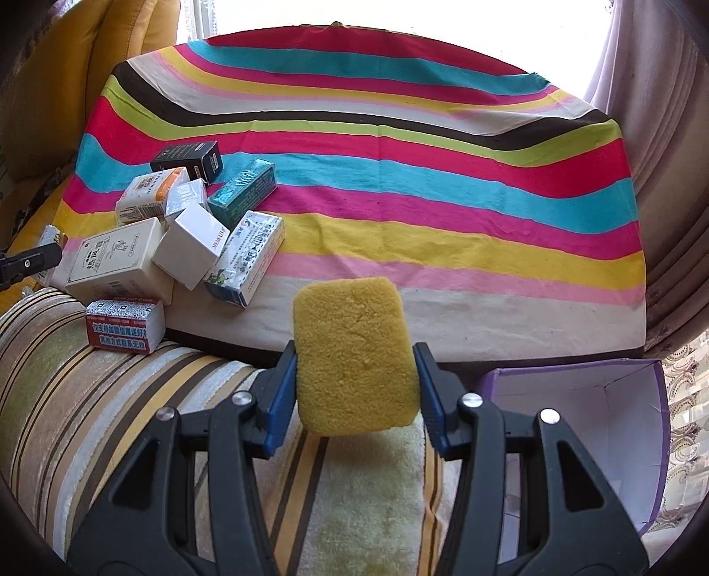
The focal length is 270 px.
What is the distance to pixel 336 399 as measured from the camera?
0.314 ft

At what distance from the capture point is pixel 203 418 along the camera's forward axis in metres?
0.068

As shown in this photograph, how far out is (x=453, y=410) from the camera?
0.240 ft

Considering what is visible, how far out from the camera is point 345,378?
99 millimetres

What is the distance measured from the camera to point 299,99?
0.421 m

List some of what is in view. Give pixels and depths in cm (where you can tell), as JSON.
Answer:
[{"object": "red-and-white packet", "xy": [124, 326]}, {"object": "yellow sponge", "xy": [357, 359], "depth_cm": 10.3}, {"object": "striped cushion", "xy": [133, 399]}]

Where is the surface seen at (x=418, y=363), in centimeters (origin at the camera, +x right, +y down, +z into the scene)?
(2.4, 3.4, 10.2)

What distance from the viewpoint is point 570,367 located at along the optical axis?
17.0 cm

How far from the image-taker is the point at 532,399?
165mm

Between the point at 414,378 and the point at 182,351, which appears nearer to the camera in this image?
the point at 414,378

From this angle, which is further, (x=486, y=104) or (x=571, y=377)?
(x=486, y=104)

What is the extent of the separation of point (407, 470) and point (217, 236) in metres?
0.188

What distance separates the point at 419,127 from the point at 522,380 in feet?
1.245

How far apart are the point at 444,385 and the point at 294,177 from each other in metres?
0.254

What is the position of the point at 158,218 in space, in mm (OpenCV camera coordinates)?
(-186, -54, 201)

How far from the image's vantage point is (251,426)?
2.71 inches

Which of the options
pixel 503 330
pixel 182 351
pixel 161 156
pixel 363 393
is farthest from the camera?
pixel 161 156

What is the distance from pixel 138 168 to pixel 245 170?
239mm
